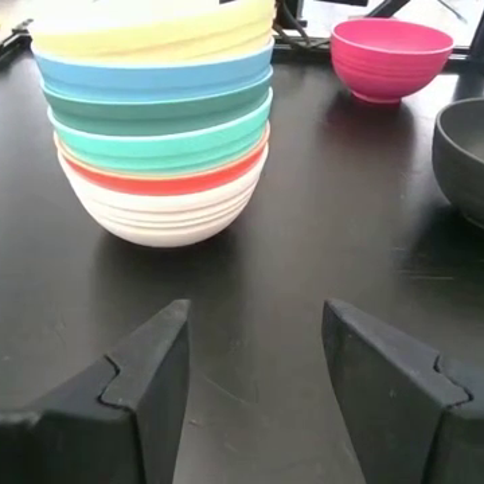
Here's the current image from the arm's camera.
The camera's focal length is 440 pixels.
Q1. If the image is split into two equal columns numbered 0 and 1 from the right, which holds the orange bowl located at (x=123, y=182), column 1 or column 0? Answer in JSON.
A1. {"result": "column 1"}

Q2. If you cut the photo in half but wanted to keep the part of the orange bowl located at (x=123, y=182), which half would you keep, left or right? Answer in JSON.
A2. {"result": "left"}

